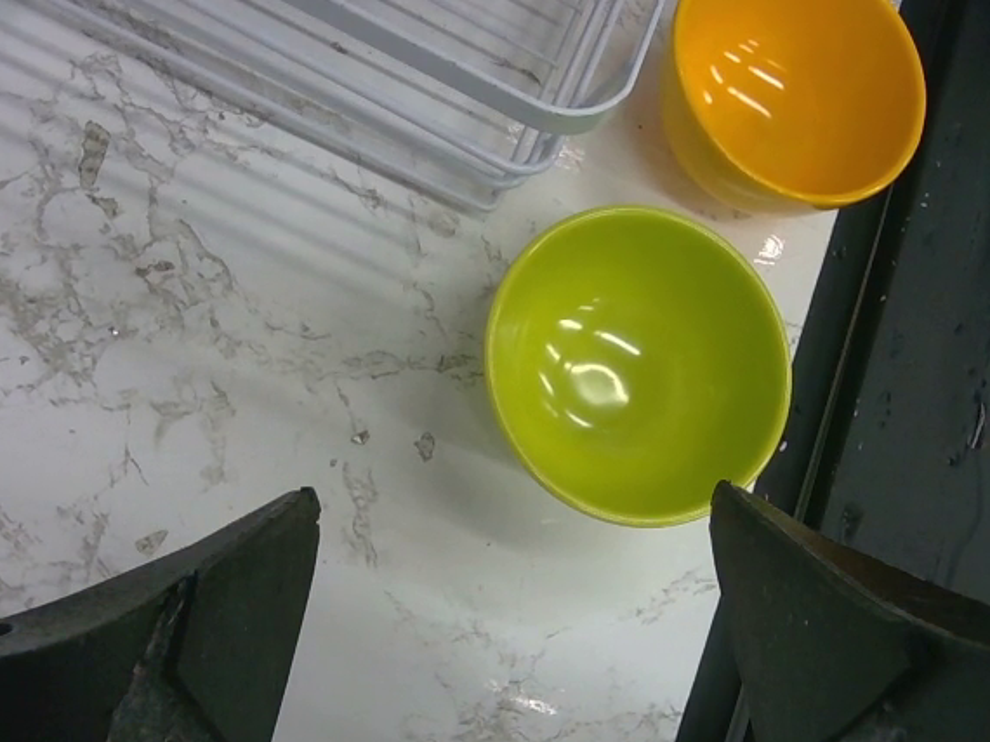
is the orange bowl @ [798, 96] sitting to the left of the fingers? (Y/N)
N
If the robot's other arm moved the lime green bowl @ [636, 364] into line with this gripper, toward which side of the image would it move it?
left
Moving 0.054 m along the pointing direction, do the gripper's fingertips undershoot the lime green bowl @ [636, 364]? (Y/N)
Y
